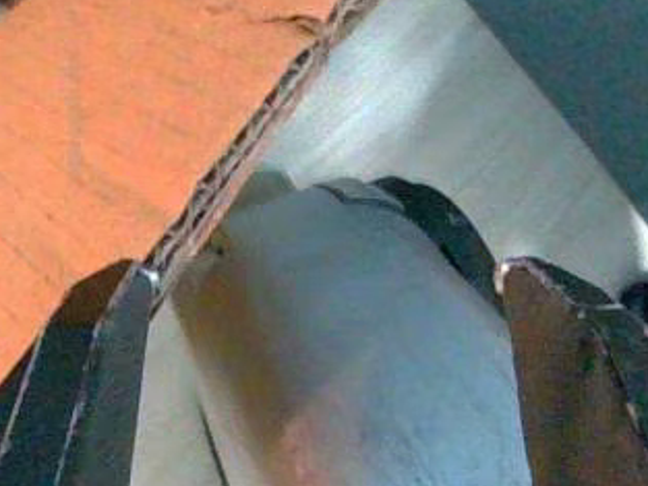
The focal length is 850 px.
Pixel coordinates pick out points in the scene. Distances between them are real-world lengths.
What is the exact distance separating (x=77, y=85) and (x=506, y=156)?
483 millimetres

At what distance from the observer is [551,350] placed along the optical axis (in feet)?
0.329

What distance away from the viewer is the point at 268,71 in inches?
5.36

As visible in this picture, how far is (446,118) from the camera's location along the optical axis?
23.77 inches

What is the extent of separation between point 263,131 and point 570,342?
62 mm

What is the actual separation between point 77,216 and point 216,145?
28mm

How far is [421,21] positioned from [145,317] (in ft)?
1.772

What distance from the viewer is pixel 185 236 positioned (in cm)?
13.3

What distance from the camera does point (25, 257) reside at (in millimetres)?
144

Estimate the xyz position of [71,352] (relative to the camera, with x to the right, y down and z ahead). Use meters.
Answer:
(-0.025, 0.011, 0.083)

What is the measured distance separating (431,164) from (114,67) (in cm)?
45.0

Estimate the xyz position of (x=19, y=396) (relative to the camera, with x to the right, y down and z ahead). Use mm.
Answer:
(-29, 14, 79)

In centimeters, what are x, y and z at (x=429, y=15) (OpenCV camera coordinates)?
(7.6, -16.7, 61.3)

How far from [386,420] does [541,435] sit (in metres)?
0.051

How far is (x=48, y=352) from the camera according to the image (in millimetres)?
83

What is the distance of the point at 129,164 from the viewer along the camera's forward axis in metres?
0.142

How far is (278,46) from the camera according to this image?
13.9cm

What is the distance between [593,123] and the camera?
620 mm
